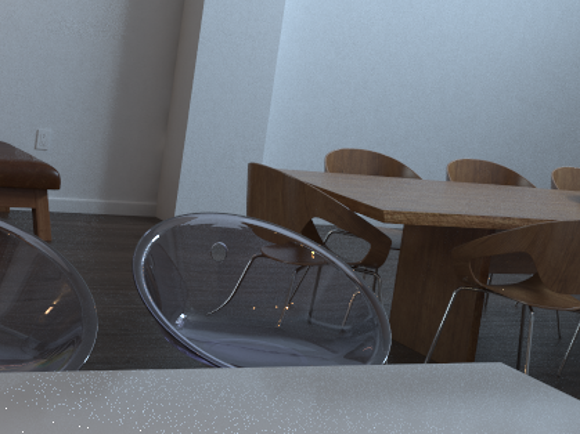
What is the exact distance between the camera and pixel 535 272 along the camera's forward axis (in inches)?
235

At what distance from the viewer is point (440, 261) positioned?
18.6 ft

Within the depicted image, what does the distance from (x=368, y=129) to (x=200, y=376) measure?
7.21 meters

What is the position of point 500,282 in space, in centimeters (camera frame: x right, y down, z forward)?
(132, 41, 780)

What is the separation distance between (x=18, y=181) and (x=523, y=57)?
14.8 ft

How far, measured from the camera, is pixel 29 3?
7599 millimetres

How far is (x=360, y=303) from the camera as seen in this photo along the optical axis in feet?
8.30

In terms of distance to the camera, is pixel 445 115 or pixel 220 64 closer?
pixel 220 64

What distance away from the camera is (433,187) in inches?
232

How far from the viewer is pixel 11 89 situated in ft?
25.1

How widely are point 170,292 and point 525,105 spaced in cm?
769

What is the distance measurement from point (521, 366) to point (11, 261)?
3.93 m

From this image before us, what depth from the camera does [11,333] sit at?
7.27ft

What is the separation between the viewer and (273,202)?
199 inches

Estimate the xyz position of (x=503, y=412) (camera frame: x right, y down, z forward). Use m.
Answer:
(0.34, 0.31, 2.02)

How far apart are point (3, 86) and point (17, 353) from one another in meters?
5.72

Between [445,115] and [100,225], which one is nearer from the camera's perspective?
[100,225]

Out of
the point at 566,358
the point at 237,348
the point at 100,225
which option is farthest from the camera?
the point at 100,225

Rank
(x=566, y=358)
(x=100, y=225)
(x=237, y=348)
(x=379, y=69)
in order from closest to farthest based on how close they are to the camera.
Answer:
(x=237, y=348), (x=566, y=358), (x=100, y=225), (x=379, y=69)

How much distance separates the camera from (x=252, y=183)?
5.18 m

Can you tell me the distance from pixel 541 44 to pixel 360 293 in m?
7.60

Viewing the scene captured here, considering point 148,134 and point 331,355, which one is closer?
point 331,355

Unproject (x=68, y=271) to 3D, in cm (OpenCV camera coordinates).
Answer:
(-40, 10, 222)
